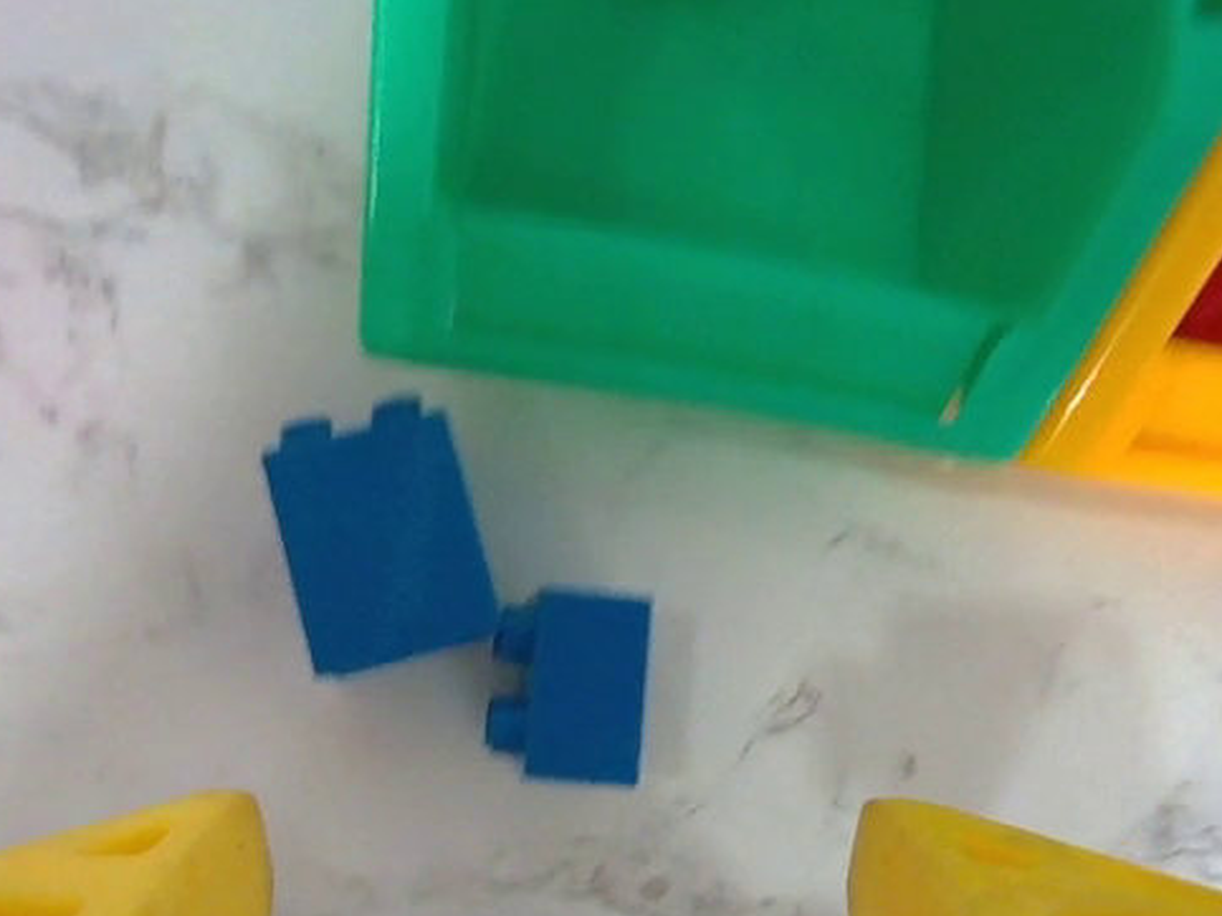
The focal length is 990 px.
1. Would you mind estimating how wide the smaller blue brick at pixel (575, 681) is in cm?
roughly 2.1 centimetres
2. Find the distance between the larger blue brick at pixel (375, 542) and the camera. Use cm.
About 16.3 centimetres from the camera.
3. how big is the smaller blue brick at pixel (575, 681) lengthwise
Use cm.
Roughly 3.1 centimetres at its longest.
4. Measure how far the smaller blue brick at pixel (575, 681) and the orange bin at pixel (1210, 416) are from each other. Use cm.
~12.2 centimetres
